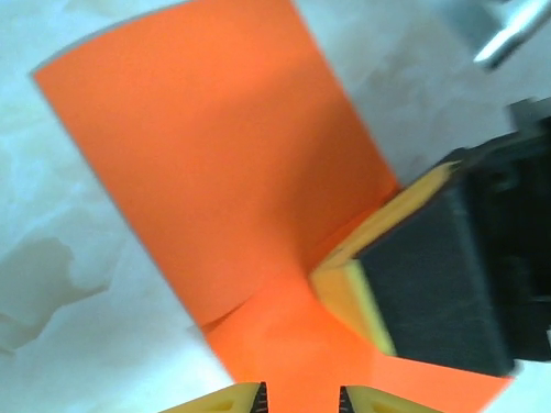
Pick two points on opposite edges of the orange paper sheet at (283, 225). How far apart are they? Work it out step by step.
Physical span ≈ 9.6 cm
Endpoints: (178, 295), (381, 160)
Span in pixels = √((381 - 178)² + (295 - 160)²) = 244 px
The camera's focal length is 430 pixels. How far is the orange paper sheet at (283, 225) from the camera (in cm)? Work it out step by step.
Depth = focal length × physical span / span in pixels = 430 × 9.6 / 244 = 16.9 cm
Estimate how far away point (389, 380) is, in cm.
17.3
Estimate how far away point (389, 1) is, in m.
0.184
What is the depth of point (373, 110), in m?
0.179
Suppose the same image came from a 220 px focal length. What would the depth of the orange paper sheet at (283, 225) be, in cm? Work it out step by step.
Depth = focal length × physical span / span in pixels = 220 × 9.6 / 244 = 8.7 cm
